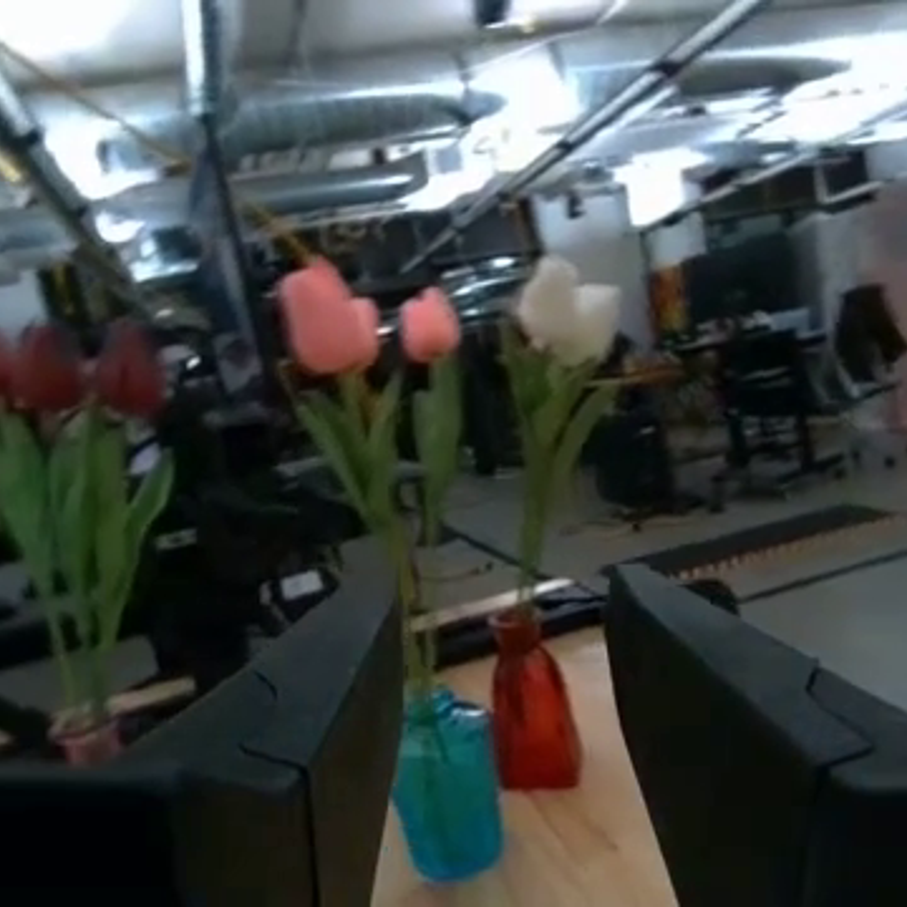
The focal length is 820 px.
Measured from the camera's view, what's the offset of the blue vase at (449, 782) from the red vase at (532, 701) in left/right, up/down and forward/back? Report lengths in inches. 2.1 inches to the left, 0.8 inches down and 3.2 inches back
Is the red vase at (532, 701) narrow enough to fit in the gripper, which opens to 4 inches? yes
